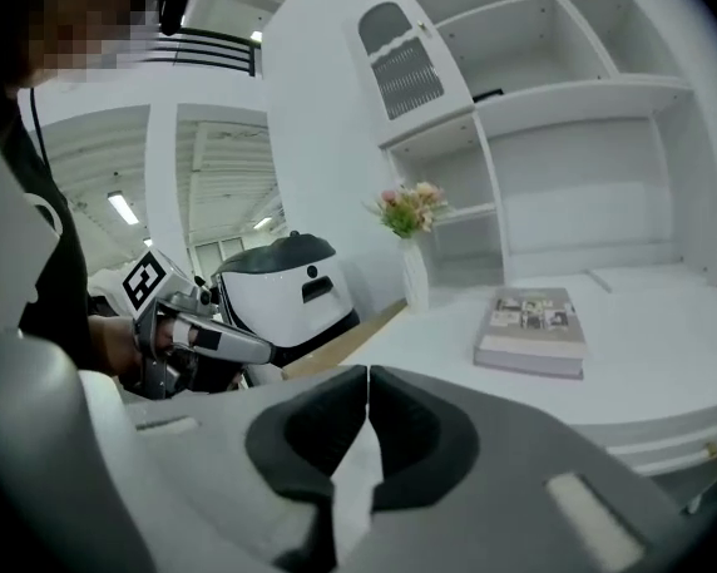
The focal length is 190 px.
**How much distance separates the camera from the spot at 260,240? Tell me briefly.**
Somewhere near 5.457 m.

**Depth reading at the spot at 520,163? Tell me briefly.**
Roughly 0.440 m from the viewpoint.

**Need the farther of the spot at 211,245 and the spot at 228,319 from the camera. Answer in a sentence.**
The spot at 211,245, it's more distant.

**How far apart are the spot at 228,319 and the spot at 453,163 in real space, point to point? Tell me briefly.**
Somewhere around 1.134 m.

